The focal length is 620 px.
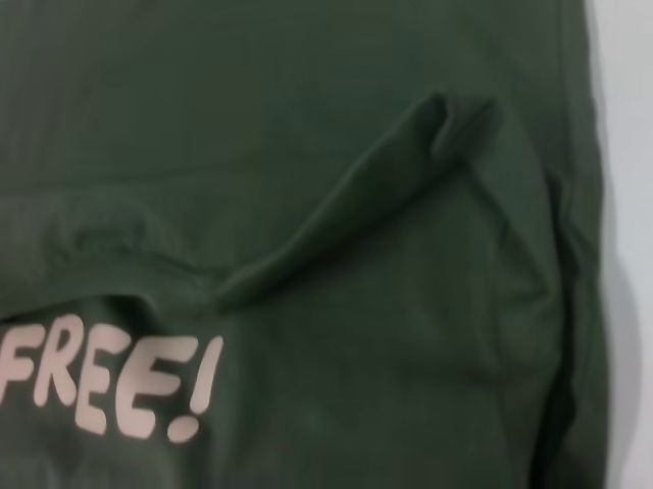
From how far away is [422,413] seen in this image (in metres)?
0.24

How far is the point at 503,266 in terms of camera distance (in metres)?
0.25

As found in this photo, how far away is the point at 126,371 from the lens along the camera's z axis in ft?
1.04

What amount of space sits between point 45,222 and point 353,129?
21.5 centimetres

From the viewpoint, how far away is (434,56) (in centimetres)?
30.3

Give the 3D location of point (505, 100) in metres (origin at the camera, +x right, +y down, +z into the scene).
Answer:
(0.076, -0.064, 0.275)

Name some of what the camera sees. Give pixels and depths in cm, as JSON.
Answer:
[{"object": "shirt", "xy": [307, 154], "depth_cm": 31.6}]

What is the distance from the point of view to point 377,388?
0.25 meters

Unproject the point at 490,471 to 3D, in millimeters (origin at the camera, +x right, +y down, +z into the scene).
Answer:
(56, 80, 222)

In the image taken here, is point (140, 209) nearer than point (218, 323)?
No

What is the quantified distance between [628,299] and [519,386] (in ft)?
0.16

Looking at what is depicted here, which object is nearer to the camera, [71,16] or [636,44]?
[636,44]

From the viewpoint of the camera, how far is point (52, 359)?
1.130 feet

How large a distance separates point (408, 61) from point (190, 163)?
13.5 centimetres

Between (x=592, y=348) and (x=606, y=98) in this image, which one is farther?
(x=606, y=98)

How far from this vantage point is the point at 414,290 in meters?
0.26

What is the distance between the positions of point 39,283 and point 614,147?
32.1cm

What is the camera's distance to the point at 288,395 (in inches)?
10.59
